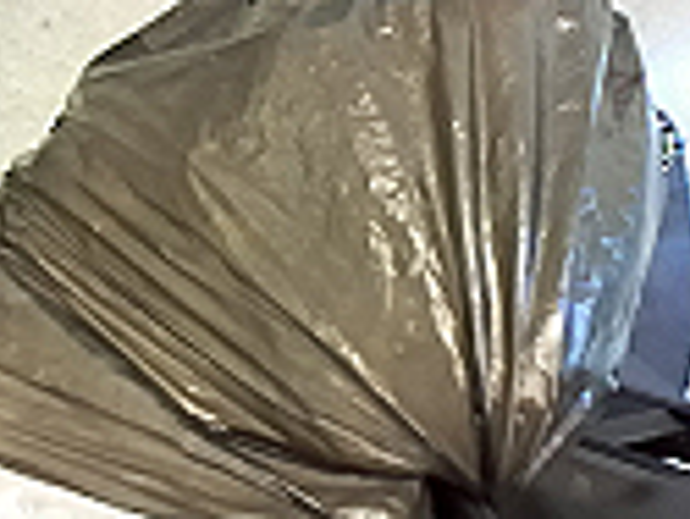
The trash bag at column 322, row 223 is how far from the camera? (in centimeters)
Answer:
Approx. 13.4 cm.
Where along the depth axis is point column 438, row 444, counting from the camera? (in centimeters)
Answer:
Approx. 11.6 cm.
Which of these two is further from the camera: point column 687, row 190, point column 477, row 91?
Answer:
Point column 687, row 190.
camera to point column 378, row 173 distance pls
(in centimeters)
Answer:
Approx. 13.3 cm.
